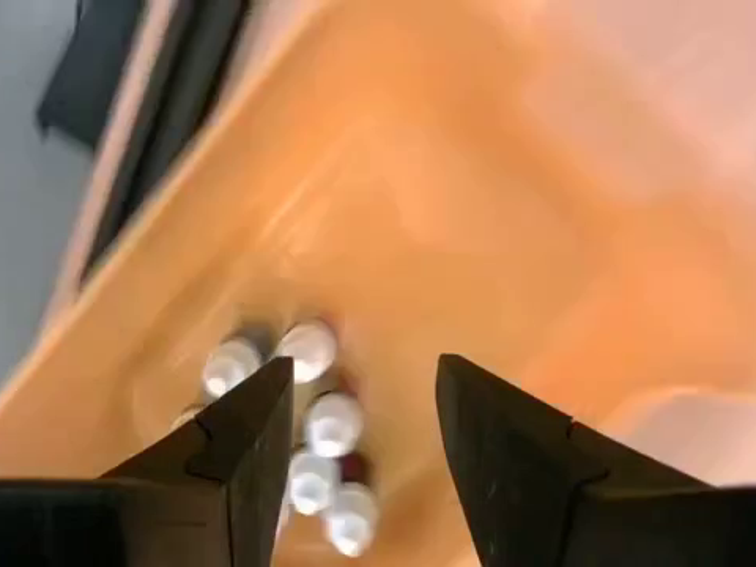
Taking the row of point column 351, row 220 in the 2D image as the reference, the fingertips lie below it.
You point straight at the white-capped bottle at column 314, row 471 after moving 0.01 m left and 0.06 m down.
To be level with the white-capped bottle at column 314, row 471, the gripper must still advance 0.04 m.
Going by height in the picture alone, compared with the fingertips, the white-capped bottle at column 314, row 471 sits lower.
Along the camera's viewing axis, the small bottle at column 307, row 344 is 0.18 m out.
